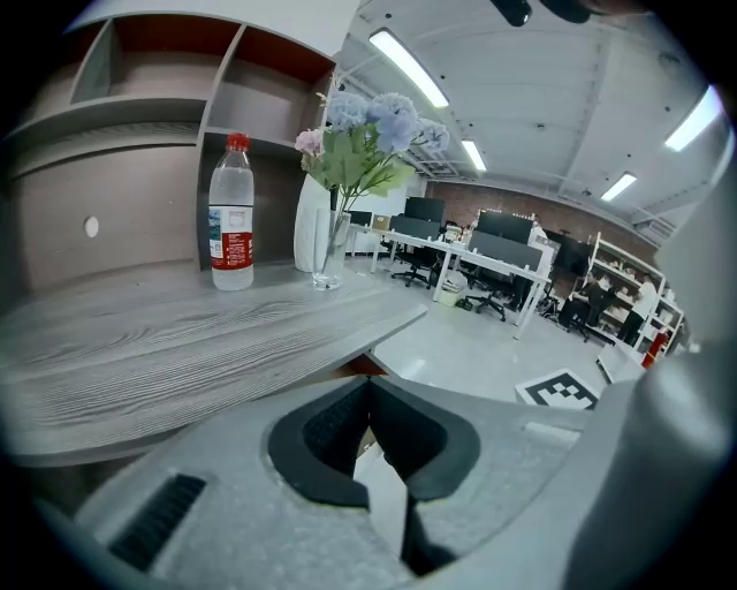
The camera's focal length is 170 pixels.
Between point <297, 239> and point <464, 221>, which is further from where the shot was taken? Answer: point <464, 221>
Point <276, 382> from point <297, 239>, distance? Answer: roughly 11.4 in
Kindly provide the distance between point <336, 131> and point <375, 259>. Answer: roughly 109.4 in
